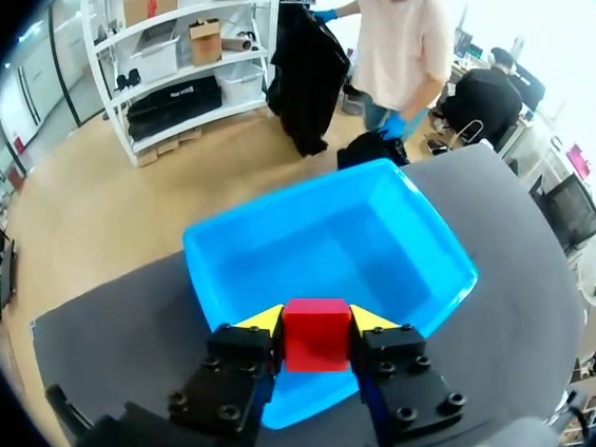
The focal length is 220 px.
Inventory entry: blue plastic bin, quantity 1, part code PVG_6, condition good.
Is it the surface at <378, 335> or the surface at <483, 162> that's closer to the camera? Answer: the surface at <378, 335>
From the camera's point of view, is the surface at <340, 191> more than 3.8 inches away? True or false? Answer: true
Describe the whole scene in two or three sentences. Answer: In the foreground, a black gripper with yellow pads holds a red cube above an empty-looking blue bin on a dark grey table. Behind it, a person in a light pink top and blue gloves stands near a black bag or cloth, and another person in black sits at a desk. A white shelf with boxes and containers stands on the light brown floor at the upper left.
Who's farther from the camera here, the surface at <165, 81> or the surface at <158, 163>? Answer: the surface at <158, 163>
Of the surface at <466, 79> and the red cube at <316, 338>, is the latter farther from the camera? True or false? Answer: false
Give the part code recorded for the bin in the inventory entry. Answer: The part code recorded for the bin is PVG_6.
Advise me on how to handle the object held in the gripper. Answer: Keep a steady grip on two opposite sides of the cube and lower it gently before letting go.
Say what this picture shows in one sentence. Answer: A gripper holds a red cube over a blue bin on a dark grey table, with people and shelves in the background.
